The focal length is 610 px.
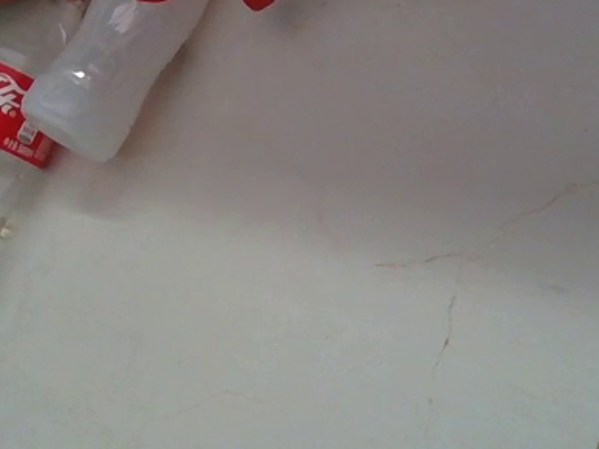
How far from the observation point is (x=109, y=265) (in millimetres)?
334

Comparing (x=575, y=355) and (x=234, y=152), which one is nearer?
(x=575, y=355)

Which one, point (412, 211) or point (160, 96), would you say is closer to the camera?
point (412, 211)

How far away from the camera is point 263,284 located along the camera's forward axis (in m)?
0.284

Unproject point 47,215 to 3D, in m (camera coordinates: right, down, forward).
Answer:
(-0.157, -0.005, 0.373)

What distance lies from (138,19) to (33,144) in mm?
107

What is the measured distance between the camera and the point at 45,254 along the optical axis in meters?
0.362

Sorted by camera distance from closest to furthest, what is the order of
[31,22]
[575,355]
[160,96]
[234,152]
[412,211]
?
[575,355] < [412,211] < [234,152] < [160,96] < [31,22]

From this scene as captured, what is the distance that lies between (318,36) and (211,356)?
17.1 centimetres

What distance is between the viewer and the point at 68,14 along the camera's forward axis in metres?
0.396

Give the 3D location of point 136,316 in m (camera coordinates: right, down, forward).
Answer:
(-0.084, 0.048, 0.314)

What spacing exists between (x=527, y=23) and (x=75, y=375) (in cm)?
28.1

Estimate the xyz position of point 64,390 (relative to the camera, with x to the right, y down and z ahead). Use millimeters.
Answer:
(-126, 89, 321)

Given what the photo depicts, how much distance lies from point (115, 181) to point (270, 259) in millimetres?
123

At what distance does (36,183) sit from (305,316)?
0.220 meters

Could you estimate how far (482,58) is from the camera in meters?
0.268

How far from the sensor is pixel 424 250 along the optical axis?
252mm

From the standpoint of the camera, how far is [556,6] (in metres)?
0.260

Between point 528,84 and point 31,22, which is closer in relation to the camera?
point 528,84

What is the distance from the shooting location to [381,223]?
0.872ft

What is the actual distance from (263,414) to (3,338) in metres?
0.186

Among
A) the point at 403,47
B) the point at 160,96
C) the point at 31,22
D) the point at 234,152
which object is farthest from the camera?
the point at 31,22

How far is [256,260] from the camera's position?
290mm
